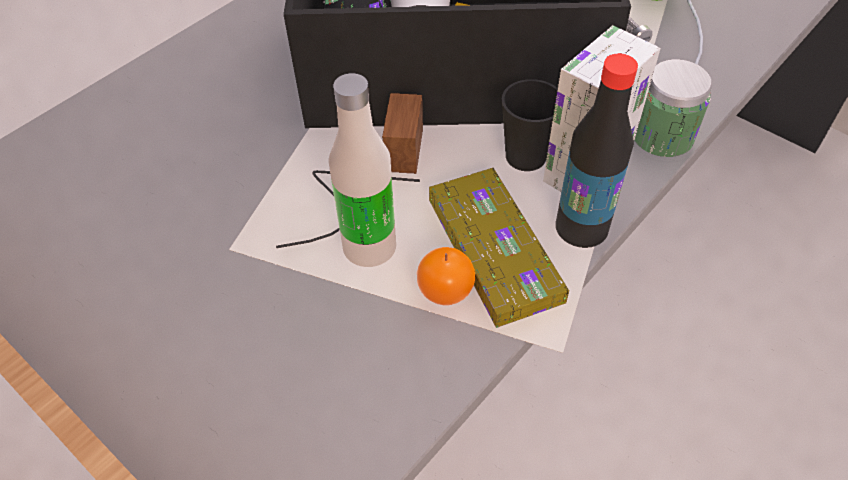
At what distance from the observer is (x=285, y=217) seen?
0.870 m

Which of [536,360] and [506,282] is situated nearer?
[506,282]

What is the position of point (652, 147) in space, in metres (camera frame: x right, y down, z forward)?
(0.275, -0.111, 0.909)

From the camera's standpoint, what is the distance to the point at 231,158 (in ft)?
3.052

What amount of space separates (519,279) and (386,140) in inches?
8.96

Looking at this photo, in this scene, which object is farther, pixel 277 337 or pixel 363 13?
pixel 363 13

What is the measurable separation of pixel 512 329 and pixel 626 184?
248 mm

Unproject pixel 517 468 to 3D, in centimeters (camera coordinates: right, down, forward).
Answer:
(20.4, 49.9, 165.1)

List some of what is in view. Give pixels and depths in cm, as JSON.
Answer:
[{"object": "bottle", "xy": [598, 158], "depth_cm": 72.8}, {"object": "block", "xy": [403, 132], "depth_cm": 86.7}]

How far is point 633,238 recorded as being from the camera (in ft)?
6.676

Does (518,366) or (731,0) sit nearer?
(731,0)

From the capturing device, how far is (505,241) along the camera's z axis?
0.812 meters

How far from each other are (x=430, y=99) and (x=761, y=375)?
4.136ft

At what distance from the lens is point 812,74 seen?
2071 mm

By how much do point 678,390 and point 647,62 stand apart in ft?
3.860

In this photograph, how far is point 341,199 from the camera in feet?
2.450

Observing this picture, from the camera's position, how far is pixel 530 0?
1109 mm

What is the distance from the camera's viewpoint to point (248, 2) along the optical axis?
1.128m
